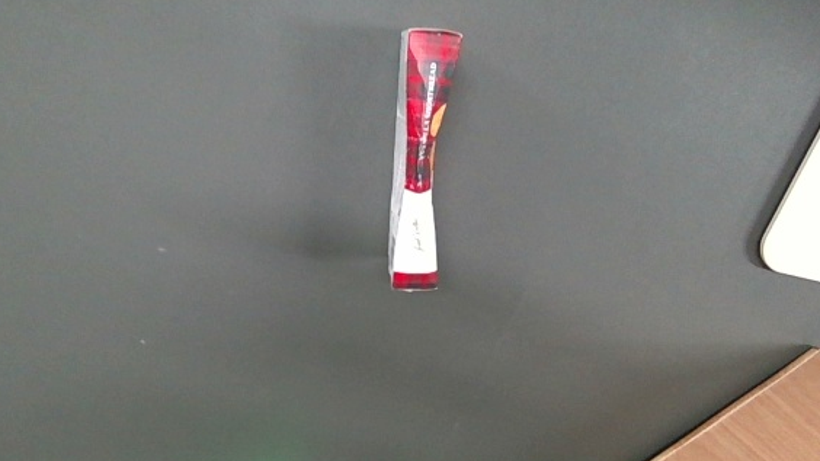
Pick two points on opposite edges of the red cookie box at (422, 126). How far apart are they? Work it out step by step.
Actual size ≈ 21.0 cm
Edge pixels: (407, 289), (432, 29)
Size in pixels = √((432 − 407)² + (289 − 29)²) = 261 px
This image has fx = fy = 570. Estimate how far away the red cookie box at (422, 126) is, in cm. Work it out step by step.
Depth = focal length × actual size / size in pixels = 570 × 21.0 / 261 = 45.9 cm
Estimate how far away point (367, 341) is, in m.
0.64
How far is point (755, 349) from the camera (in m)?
0.66
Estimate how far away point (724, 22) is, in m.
0.52
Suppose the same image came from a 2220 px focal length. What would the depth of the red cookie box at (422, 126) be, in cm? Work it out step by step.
Depth = focal length × actual size / size in pixels = 2220 × 21.0 / 261 = 178.6 cm
